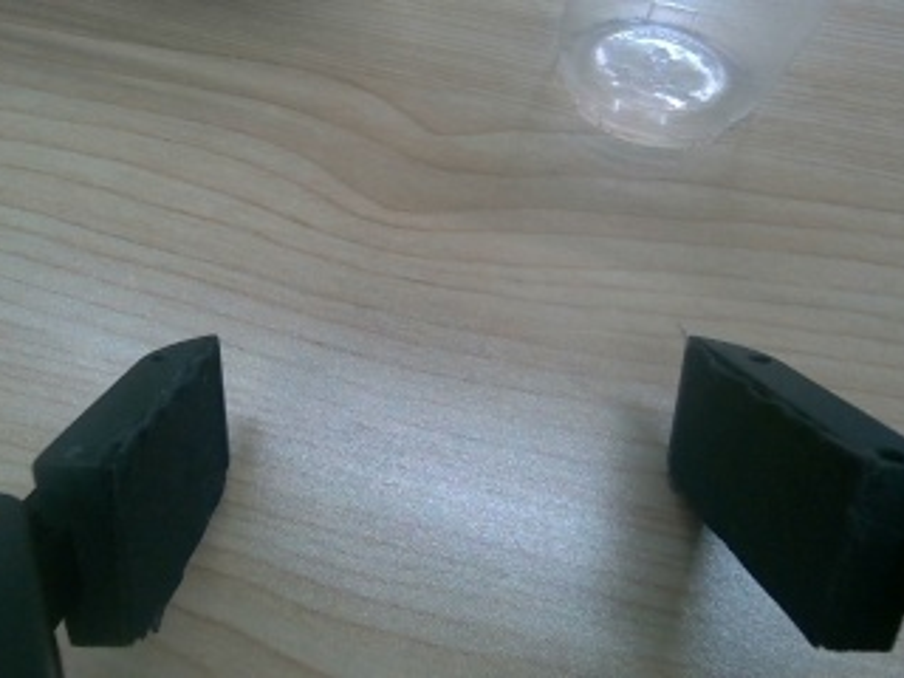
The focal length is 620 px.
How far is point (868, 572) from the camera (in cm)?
6.1
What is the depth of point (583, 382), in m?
0.112
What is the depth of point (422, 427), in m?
0.107
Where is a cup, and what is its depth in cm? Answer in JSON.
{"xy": [670, 63], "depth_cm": 15.2}
